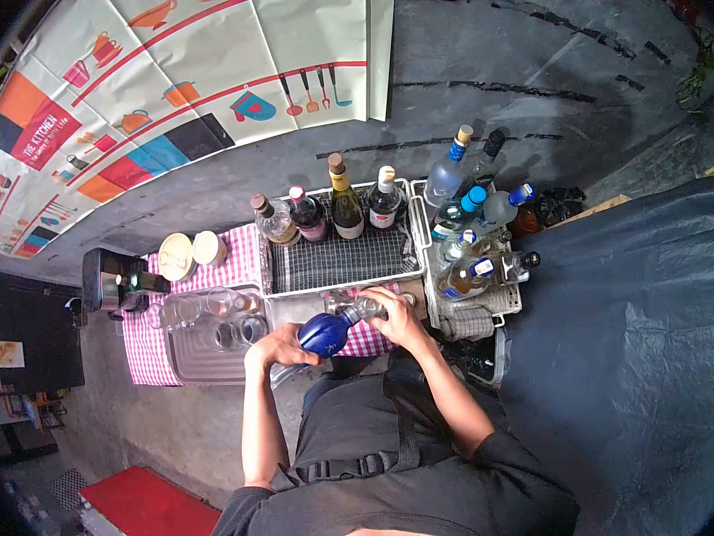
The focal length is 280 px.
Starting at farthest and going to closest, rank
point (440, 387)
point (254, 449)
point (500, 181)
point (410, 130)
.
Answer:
point (500, 181) > point (410, 130) > point (440, 387) > point (254, 449)

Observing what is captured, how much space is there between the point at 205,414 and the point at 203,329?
1101 millimetres

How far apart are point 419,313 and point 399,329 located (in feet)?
0.73

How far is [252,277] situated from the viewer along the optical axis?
0.79 meters

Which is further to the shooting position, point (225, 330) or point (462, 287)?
point (225, 330)

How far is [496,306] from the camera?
70.1 centimetres

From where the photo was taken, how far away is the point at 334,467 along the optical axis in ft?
0.83

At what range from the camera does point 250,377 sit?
1.363 ft

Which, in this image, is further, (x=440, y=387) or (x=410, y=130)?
(x=410, y=130)

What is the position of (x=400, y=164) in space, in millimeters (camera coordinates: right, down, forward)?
(105, -253, 630)

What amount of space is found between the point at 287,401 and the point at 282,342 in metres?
1.13

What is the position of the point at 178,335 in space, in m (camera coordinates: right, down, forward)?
(-0.601, 0.224, 0.761)

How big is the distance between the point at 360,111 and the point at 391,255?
1.308 feet

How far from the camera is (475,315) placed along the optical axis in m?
0.62

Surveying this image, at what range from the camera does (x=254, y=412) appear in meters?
0.39

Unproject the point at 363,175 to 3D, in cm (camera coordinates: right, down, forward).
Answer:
(1.6, -22.8, 65.1)

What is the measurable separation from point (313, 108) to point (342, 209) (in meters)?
0.22

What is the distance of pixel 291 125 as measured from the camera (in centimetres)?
43.3

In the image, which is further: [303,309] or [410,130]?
[303,309]

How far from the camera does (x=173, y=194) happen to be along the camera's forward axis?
0.56 metres

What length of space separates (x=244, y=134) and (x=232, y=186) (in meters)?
0.21

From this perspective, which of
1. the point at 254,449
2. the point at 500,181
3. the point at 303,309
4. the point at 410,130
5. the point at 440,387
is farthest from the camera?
the point at 500,181

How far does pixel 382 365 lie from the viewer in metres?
1.29
